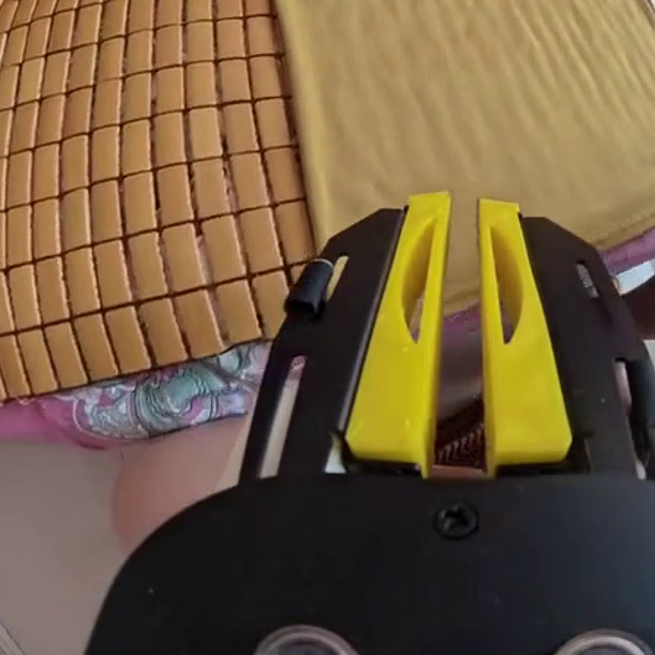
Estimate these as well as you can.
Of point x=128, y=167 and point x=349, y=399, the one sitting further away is point x=128, y=167.
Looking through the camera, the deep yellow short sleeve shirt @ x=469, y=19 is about twenty-eight centimetres away.
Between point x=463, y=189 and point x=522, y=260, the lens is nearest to point x=522, y=260.
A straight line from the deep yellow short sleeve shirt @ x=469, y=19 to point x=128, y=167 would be thirty-one centimetres long.
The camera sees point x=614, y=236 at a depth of twenty-eight centimetres.
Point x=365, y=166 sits twenty-seven centimetres from the camera.
